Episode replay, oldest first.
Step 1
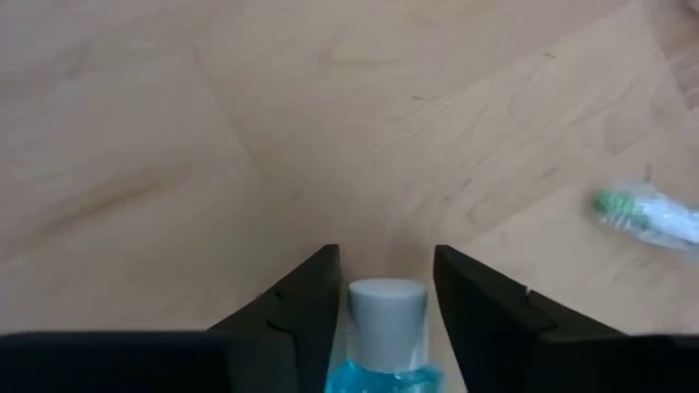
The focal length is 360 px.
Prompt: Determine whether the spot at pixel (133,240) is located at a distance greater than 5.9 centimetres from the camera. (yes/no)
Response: Yes

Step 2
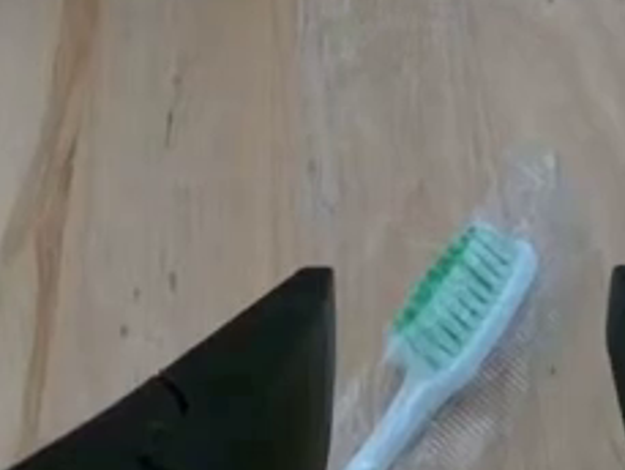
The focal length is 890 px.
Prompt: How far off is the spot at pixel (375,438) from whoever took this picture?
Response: 15.6 centimetres

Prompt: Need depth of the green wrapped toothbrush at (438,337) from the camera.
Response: 15.5 centimetres

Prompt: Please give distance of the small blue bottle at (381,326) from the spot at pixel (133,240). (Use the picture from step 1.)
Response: 6.6 centimetres

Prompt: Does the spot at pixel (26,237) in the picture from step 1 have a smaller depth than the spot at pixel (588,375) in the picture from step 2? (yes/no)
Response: Yes

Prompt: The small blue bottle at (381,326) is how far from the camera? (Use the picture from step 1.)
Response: 8.5 centimetres

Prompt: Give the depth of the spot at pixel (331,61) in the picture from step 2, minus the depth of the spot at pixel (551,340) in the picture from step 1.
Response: 14.7 centimetres

